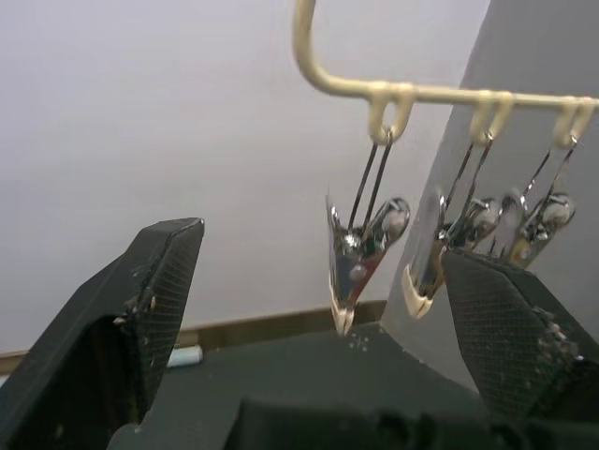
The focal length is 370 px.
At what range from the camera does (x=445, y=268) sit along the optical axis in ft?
0.364

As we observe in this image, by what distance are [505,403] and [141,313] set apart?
0.244ft

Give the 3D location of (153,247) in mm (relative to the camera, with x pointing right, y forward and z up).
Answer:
(-30, 77, -5)

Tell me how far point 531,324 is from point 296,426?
4.9 cm

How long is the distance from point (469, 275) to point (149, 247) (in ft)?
0.254

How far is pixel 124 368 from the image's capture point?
2.65 inches

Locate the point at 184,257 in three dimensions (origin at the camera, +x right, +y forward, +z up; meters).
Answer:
(-0.027, 0.088, -0.007)

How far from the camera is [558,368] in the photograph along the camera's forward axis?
6.3 cm

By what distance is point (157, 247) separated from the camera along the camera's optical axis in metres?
0.077

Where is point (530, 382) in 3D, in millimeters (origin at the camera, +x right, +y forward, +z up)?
(44, 69, -29)

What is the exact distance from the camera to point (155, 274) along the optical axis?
0.070m

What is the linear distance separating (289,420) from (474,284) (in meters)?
0.061

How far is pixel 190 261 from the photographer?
0.313ft

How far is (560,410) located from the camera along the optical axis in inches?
2.55

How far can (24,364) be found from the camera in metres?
0.058

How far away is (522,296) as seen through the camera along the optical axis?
0.242ft

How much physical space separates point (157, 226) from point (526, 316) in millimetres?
82
